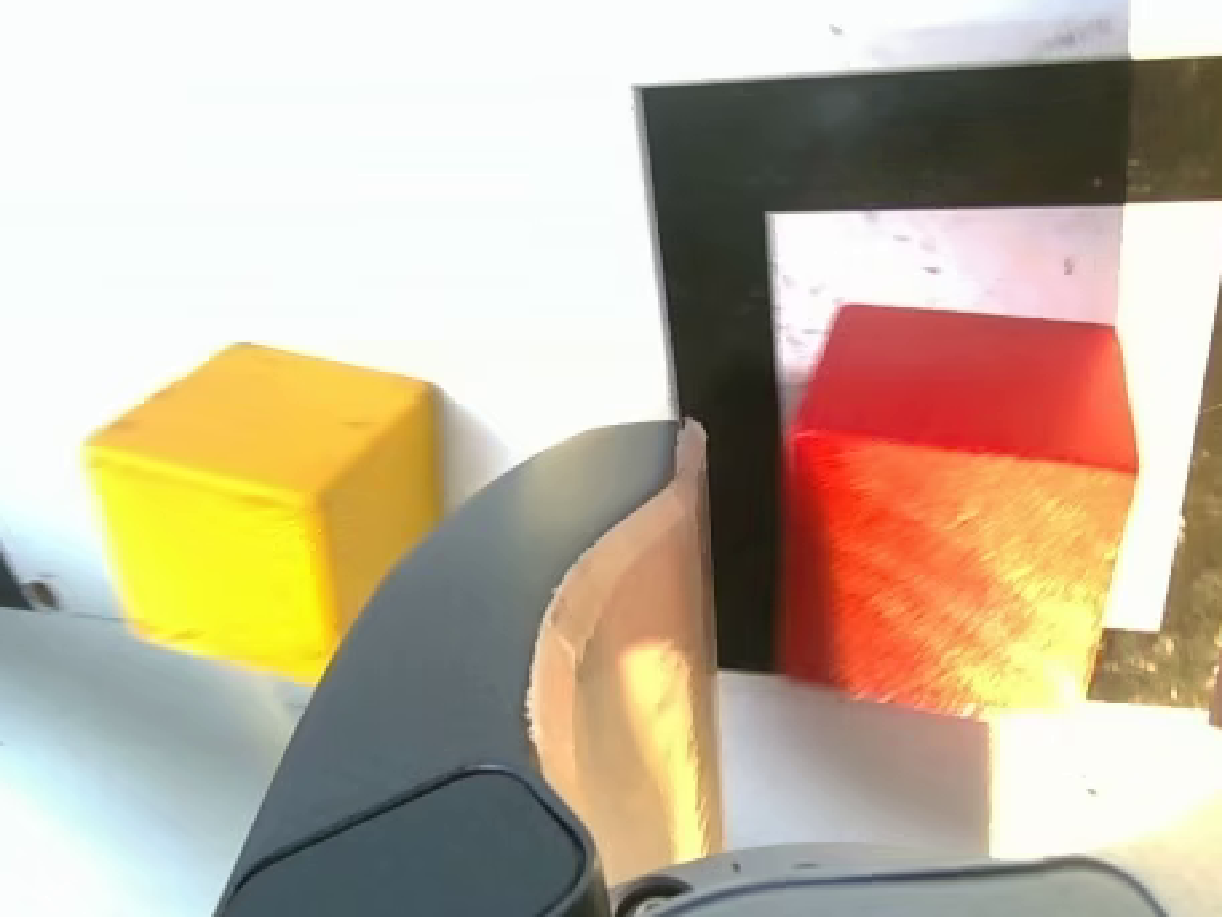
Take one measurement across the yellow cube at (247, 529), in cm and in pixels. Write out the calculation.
Real span ~ 5.4 cm
Opposite edges: (211, 656), (299, 353)
Apparent span = sqrt((299 - 211)**2 + (656 - 353)**2) = 316 px
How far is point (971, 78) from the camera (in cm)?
13.5
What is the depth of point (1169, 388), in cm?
15.1
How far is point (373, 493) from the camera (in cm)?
17.0
